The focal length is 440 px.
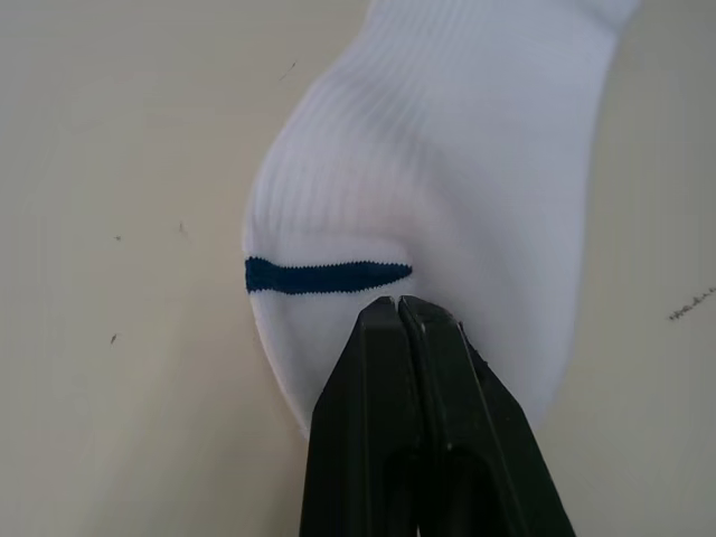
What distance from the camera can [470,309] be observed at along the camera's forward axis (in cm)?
9.7

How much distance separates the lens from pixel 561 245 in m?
0.108

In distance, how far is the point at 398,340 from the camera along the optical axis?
0.232 ft

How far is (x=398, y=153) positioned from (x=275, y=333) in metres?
0.051

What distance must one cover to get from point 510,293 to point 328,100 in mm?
65

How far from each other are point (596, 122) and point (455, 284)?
73 millimetres

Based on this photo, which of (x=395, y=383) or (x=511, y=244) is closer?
(x=395, y=383)

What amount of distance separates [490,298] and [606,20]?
11.1 cm

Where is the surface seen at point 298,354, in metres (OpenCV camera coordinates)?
(-0.013, 0.019, 0.093)

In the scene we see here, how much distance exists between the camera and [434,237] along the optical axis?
4.03 inches

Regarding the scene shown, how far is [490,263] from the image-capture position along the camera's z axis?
99 mm

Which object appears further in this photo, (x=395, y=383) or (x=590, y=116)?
(x=590, y=116)

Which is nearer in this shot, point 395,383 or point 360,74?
point 395,383

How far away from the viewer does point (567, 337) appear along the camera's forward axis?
10.5 cm

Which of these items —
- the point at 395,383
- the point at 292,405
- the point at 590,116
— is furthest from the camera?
the point at 590,116

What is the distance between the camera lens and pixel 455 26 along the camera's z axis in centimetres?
13.0

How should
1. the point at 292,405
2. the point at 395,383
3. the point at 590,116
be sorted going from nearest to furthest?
the point at 395,383 → the point at 292,405 → the point at 590,116

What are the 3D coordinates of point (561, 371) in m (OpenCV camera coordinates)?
(0.047, 0.025, 0.103)

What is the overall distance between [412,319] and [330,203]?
41 millimetres

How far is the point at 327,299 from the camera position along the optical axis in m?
0.097

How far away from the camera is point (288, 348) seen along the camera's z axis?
0.093 meters

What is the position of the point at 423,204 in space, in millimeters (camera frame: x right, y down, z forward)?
(15, -15, 105)

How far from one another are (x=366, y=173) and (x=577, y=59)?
81 mm
